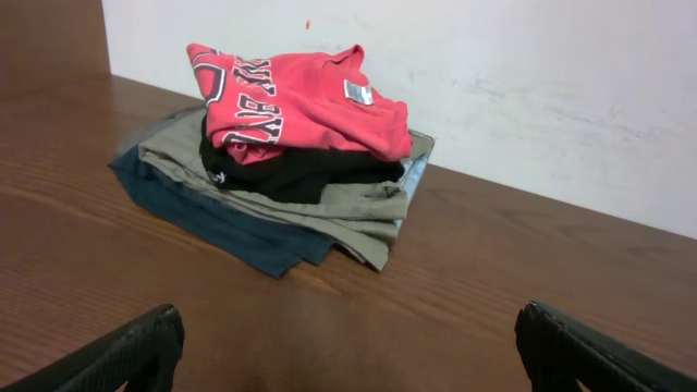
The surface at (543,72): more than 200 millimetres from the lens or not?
Yes
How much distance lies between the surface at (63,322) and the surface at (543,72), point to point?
609 millimetres
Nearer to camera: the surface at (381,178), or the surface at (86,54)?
The surface at (381,178)
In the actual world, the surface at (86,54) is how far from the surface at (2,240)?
427 millimetres
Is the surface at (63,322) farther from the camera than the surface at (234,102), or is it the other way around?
The surface at (234,102)
